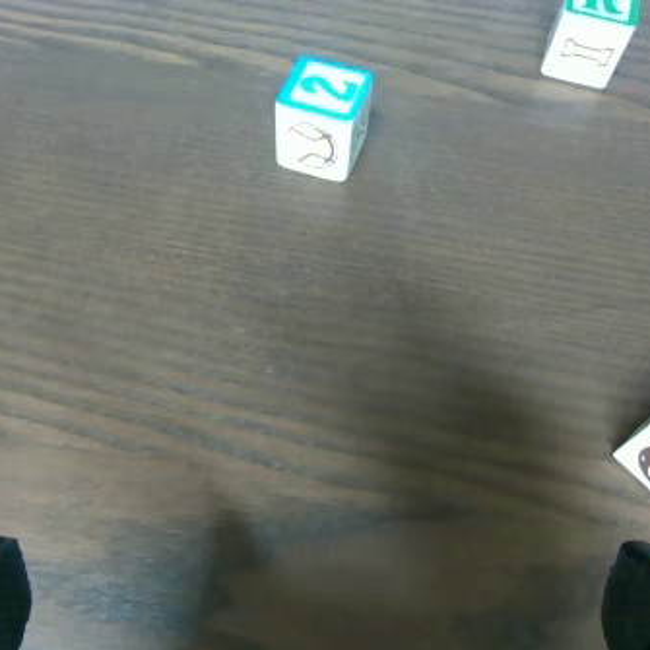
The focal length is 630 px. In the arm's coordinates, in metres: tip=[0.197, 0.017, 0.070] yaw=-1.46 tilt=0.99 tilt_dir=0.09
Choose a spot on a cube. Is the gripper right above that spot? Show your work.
Cube: at (326, 96)
Spot straight below the gripper: (297, 635)
Gap right in the image ≈ 0.007 m
Gap up in the image ≈ 0.172 m
Image right, in the arm's axes = (cos(yaw), sin(yaw)) = (cos(-1.46), sin(-1.46)) = (0.111, -0.994)
Image up, in the arm's axes = (-sin(yaw), cos(yaw)) = (0.994, 0.111)
Move = gap right × image right + gap up × image up = 0.007 × (0.111, -0.994) + 0.172 × (0.994, 0.111) = (0.172, 0.012) m
New position = tip + move = (0.197, 0.017) + (0.172, 0.012) = (0.369, 0.029) m
Length of the move = √(0.172² + 0.012²) = 0.172 m
Lined up (within 0.02 m)? 0.172 ≥ 0.02, so no
